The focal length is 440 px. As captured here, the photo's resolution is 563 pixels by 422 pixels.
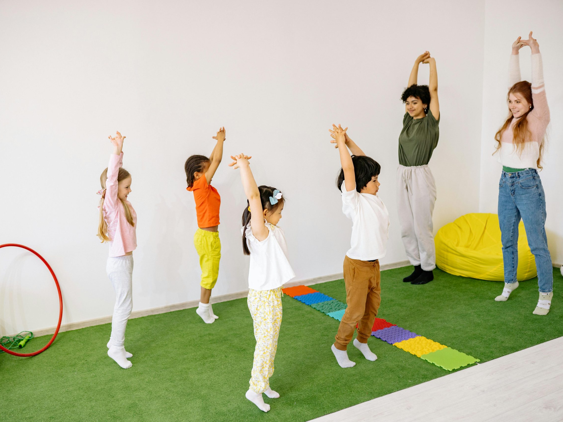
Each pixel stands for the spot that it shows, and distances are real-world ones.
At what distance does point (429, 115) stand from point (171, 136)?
6.92ft

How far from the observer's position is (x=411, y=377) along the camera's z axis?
2.32m

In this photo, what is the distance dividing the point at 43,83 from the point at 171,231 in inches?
53.6

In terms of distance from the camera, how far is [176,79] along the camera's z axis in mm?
3386

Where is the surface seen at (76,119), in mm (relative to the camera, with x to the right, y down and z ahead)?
(-1444, -645, 3112)

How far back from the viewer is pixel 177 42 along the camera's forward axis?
3.37 m

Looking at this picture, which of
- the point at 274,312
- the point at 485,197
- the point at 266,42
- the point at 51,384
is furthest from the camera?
the point at 485,197

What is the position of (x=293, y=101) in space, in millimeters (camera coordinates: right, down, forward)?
(104, -951, 3877)

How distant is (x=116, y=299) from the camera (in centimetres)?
254

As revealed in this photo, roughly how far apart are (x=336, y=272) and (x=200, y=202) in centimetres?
169

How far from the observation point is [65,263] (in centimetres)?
316

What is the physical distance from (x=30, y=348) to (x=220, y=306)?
1.34 metres

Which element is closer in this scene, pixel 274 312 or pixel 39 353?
pixel 274 312

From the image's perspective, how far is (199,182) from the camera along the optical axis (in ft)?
10.3

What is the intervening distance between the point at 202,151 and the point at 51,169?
109 centimetres

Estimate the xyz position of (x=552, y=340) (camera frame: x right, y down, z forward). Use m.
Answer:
(1.59, 0.76, 2.64)

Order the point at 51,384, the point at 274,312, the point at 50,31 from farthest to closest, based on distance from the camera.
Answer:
the point at 50,31 > the point at 51,384 > the point at 274,312

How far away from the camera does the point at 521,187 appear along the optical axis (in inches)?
118

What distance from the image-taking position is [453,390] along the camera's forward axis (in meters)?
2.16

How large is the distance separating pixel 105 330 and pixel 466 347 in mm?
2388

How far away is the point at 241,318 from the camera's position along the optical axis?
3255 mm

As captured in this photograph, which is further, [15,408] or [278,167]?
[278,167]

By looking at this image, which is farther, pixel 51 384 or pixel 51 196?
pixel 51 196
